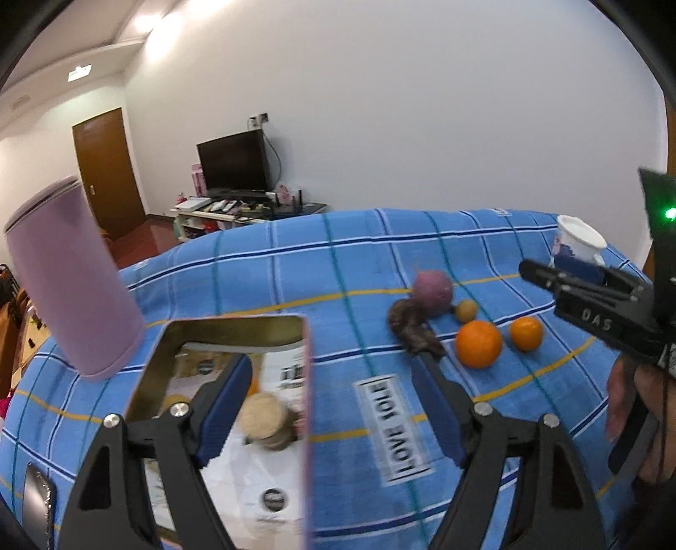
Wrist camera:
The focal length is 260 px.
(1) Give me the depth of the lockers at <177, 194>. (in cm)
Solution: I don't see any lockers in this image.
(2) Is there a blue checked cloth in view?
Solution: yep
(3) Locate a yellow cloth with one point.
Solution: I don't see any yellow cloth in this image.
